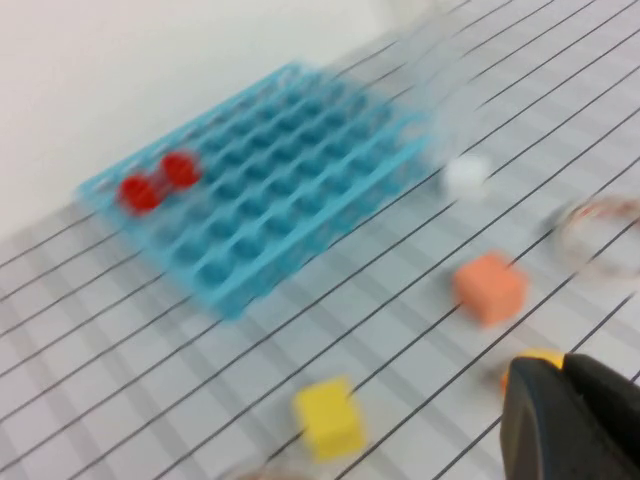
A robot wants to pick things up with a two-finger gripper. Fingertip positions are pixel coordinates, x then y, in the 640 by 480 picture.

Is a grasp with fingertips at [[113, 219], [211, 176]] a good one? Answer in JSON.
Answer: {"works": true}

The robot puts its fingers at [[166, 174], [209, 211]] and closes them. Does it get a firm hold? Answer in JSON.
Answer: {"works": true}

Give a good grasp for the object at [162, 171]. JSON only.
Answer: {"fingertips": [[120, 232], [214, 178]]}

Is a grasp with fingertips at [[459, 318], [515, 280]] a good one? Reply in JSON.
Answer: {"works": true}

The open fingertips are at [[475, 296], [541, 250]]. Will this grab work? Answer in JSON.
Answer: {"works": false, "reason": "finger_hits_object"}

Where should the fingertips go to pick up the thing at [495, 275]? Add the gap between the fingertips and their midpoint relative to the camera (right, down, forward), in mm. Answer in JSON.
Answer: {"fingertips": [[440, 322], [520, 266]], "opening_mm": 83, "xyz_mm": [120, 37, 460]}

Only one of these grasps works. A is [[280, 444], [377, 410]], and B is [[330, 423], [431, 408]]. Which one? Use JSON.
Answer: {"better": "A", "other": "finger_hits_object"}

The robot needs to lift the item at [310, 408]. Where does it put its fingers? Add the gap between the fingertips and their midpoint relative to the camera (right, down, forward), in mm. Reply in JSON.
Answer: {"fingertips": [[289, 444], [370, 415]], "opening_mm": 56, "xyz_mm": [5, 120, 395]}

